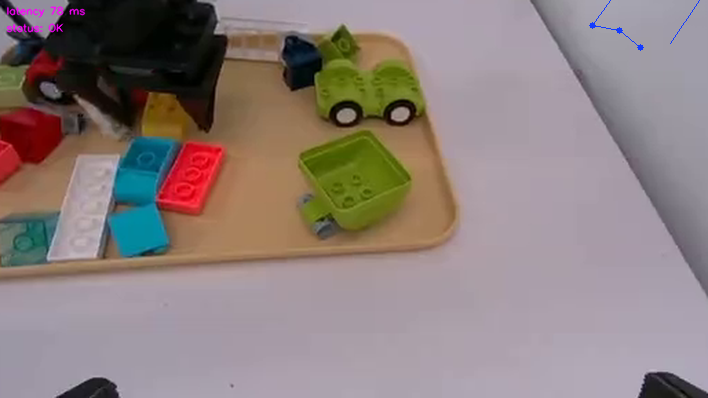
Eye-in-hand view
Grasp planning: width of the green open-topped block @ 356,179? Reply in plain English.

0.075m

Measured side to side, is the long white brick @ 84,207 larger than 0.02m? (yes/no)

Yes.

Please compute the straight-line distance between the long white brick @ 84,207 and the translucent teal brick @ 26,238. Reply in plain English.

Around 0.042m.

